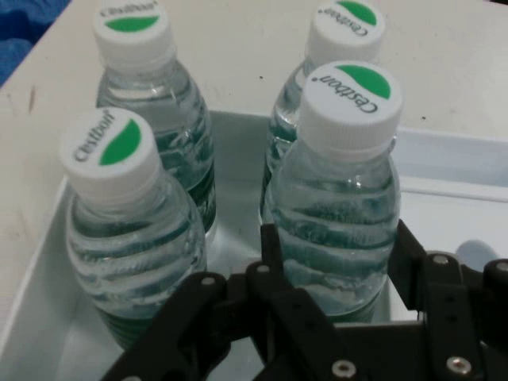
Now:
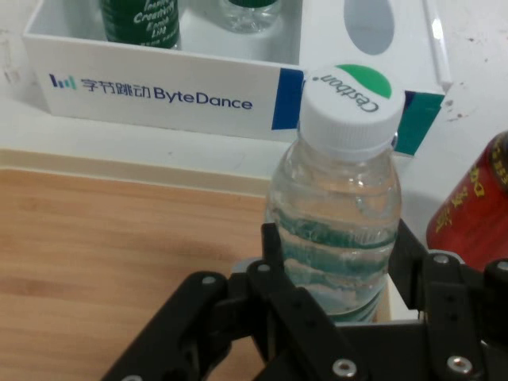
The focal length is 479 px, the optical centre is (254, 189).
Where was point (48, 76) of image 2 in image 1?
out of view
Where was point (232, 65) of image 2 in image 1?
out of view
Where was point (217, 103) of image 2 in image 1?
out of view
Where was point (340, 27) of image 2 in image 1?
hidden
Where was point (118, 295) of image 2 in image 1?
out of view
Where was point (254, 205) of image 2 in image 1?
out of view
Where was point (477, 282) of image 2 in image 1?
on the gripper
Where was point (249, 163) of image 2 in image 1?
out of view
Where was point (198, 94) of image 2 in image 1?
out of view
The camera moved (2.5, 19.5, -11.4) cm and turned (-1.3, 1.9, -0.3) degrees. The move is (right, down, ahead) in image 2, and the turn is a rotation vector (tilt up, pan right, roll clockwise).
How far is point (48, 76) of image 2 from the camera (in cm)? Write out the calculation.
In image 1: out of view, so can't triangulate
Estimated depth ≈ 35.7 cm
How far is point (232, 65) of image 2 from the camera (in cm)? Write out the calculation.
In image 1: out of view, so can't triangulate
Estimated depth ≈ 33.4 cm
